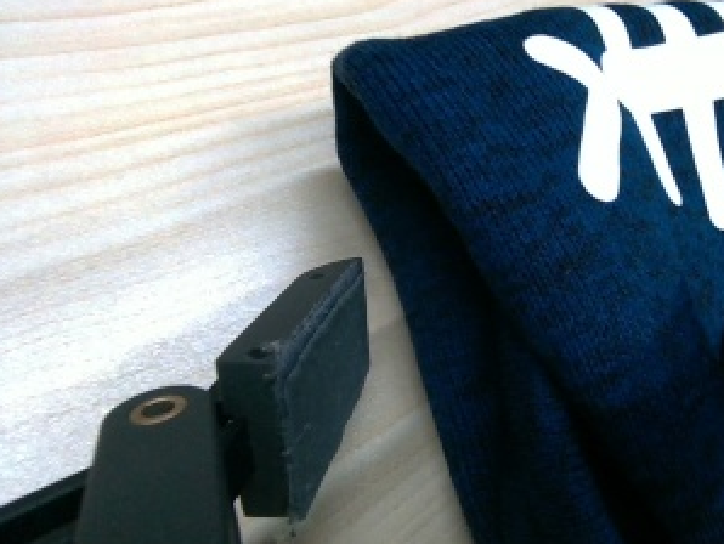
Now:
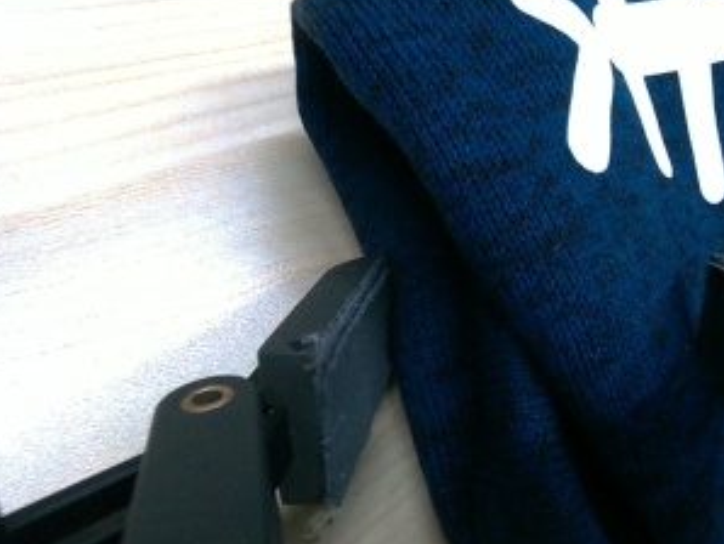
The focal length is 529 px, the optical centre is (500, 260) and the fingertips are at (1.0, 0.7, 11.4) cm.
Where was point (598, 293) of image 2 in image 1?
[606, 313]
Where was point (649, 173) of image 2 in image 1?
[659, 200]
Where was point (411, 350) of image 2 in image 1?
[440, 371]
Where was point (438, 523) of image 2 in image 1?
[468, 531]
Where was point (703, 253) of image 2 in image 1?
[717, 274]
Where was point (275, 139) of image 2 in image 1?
[317, 179]
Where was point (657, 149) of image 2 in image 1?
[665, 179]
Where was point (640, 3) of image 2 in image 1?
[644, 48]
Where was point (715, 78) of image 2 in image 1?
[718, 114]
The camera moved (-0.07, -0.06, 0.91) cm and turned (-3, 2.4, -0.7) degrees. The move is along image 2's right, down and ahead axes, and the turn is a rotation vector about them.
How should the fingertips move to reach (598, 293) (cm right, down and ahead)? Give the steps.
Match in image 1: (606, 313)
Lens distortion: small
Without the rotation = (606, 313) rotated by (3, -2.4, 0.7) degrees = (582, 286)
Disparity in x = 582 - 598 = -16 px
Pixels from centre = 582 - 500 = 82 px
Depth = (focal length * move right - pixels from centre * move ahead) / disparity = (529 * (-0.07) - 82 * 0.91) / (-16) = (-37.03 - 74.62) / (-16) = -111.65 / (-16) = 7.0 cm
Right of the camera = (x - centre x) * depth / focal length = (598 - 500) * 7.0 / 529 = 1.3 cm
Down from the camera = (y - centre y) * depth / focal length = (293 - 260) * 7.0 / 529 = 0.4 cm
From the fingertips = (right, down, depth) - fingertips = (1.3, 0.4, 7.0) - (1.0, 0.7, 11.4) = (0.3, -0.3, -4.4) cm
Between the fingers? maybe
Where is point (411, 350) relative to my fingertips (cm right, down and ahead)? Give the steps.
Match in image 1: (440, 371)
Lens distortion: small, but there's too little parallax to triangulate reliably
Estimated depth: about 8.7 cm
Right of the camera = (x - centre x) * depth / focal length = (411 - 500) * 8.7 / 529 = -1.5 cm
Down from the camera = (y - centre y) * depth / focal length = (350 - 260) * 8.7 / 529 = 1.5 cm
From the fingertips = (right, down, depth) - fingertips = (-1.5, 1.5, 8.7) - (1.0, 0.7, 11.4) = (-2.5, 0.8, -2.7) cm
Between the fingers? maybe
